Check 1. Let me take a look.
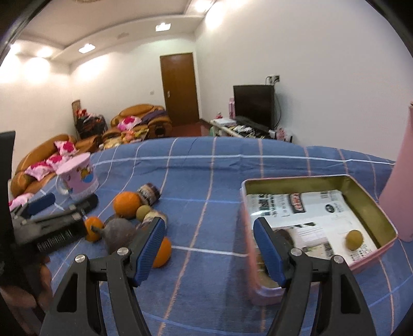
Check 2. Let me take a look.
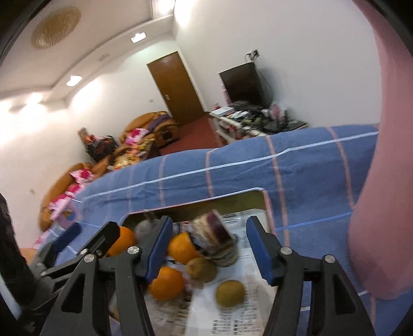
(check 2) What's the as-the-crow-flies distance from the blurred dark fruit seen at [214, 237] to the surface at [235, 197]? 6.5 cm or so.
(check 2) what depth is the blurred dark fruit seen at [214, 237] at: It's about 11.5 cm away.
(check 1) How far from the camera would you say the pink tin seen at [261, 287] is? Maybe 9.0 cm.
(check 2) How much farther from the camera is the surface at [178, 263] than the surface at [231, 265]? 2.5 cm.
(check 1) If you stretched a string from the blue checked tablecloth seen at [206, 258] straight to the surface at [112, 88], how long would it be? 453.5 cm
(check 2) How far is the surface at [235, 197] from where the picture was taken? Roughly 16.9 cm from the viewpoint.
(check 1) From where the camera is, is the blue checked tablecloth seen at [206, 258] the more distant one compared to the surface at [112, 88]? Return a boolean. False
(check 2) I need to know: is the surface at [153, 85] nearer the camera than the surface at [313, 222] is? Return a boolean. False
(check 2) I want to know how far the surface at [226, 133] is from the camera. The surface at [226, 133] sits about 210.9 cm away.
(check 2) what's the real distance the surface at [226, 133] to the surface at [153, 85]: Roughly 283.3 cm in a straight line.
